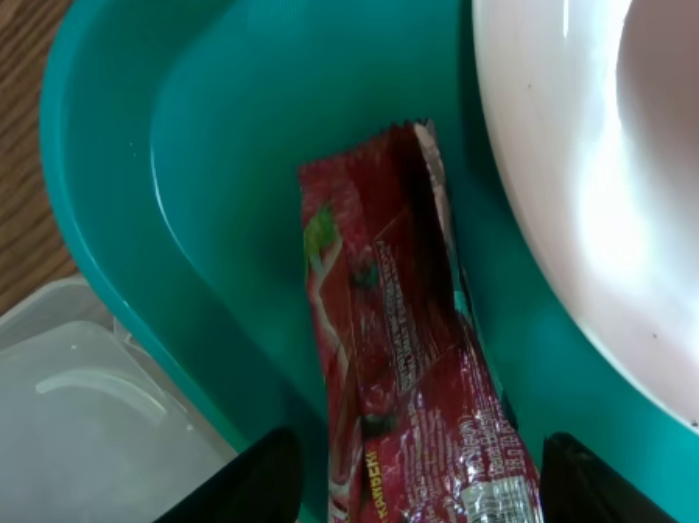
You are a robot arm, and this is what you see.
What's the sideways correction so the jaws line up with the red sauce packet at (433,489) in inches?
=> 0.1 to the right
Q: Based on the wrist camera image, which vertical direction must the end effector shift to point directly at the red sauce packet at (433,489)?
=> down
